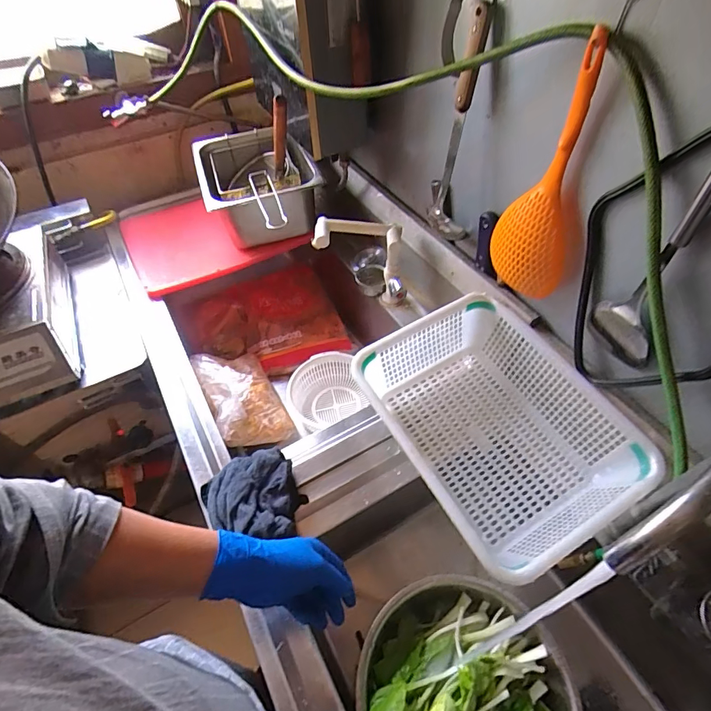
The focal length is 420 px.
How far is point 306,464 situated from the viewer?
2.249ft

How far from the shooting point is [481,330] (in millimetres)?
770

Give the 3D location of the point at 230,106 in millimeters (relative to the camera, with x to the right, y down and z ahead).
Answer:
(-342, -680, 1151)

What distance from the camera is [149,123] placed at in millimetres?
1110

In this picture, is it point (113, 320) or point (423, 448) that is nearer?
point (423, 448)

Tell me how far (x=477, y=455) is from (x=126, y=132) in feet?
3.876

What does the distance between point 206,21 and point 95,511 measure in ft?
3.466

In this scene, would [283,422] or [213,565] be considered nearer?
[213,565]

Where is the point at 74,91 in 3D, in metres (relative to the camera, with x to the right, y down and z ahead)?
(-0.697, -0.654, 1.046)

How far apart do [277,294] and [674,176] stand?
86.5 cm

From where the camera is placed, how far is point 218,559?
40.2 centimetres

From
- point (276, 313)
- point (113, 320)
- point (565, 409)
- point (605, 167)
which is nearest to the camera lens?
point (605, 167)

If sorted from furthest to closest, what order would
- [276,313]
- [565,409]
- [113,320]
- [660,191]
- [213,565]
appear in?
1. [276,313]
2. [113,320]
3. [565,409]
4. [660,191]
5. [213,565]

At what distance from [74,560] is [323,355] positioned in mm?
751

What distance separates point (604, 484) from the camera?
0.626 m

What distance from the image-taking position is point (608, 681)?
64.2 centimetres

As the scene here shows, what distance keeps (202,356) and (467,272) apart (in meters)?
0.615

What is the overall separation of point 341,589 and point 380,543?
12.58 inches

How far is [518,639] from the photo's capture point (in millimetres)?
643

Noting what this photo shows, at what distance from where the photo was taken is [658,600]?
0.536m

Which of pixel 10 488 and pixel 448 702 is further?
pixel 448 702

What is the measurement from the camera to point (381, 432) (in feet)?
2.330

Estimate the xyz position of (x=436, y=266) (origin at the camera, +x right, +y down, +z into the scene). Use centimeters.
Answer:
(16.4, -18.1, 86.0)
